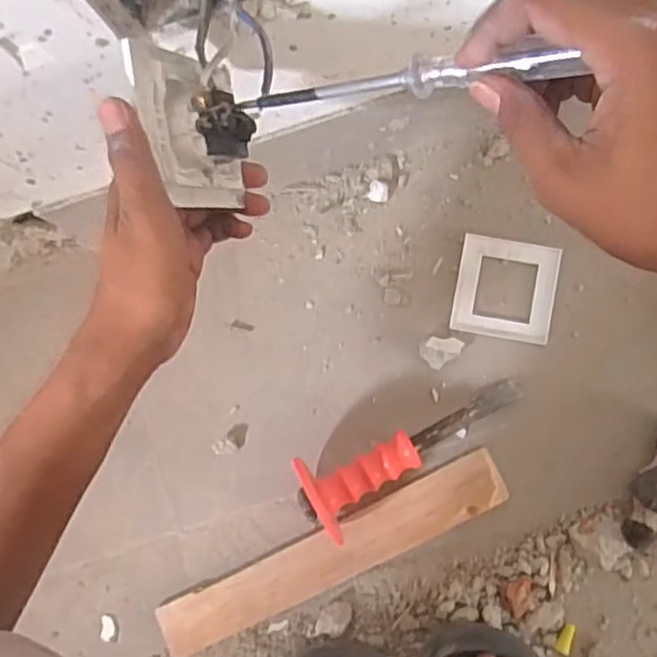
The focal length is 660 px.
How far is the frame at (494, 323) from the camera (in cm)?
58.3
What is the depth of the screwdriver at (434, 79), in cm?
30.2
